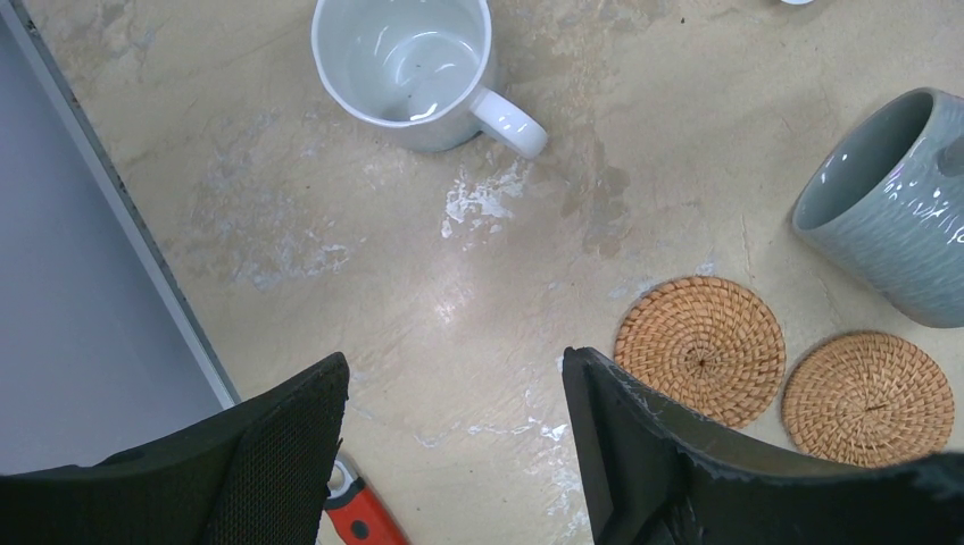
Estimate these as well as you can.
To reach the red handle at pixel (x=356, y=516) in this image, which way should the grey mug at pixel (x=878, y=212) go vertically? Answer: Down
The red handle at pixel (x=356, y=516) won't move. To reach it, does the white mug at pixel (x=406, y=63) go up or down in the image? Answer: Down
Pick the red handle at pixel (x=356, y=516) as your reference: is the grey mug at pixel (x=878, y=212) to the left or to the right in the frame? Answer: Right
